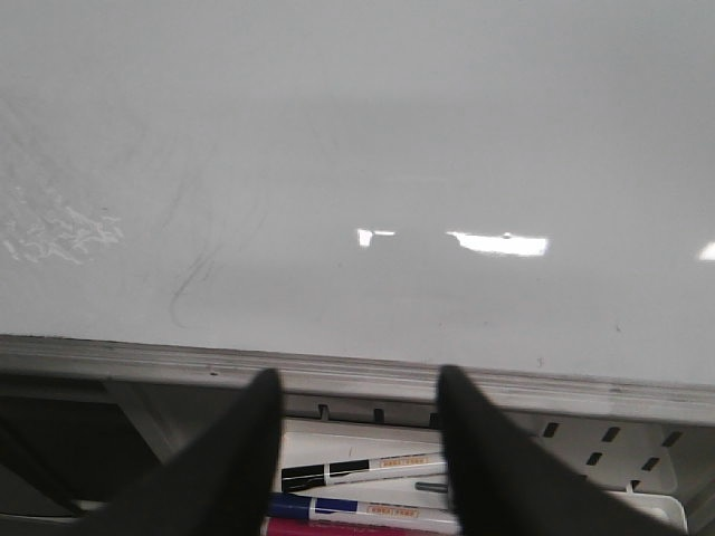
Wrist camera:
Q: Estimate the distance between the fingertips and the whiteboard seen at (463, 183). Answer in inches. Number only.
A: 6
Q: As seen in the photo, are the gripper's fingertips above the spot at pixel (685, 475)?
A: yes
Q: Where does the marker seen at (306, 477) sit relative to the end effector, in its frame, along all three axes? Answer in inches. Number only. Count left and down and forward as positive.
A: 1, 8, 8
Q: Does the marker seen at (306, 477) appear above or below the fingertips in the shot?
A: below
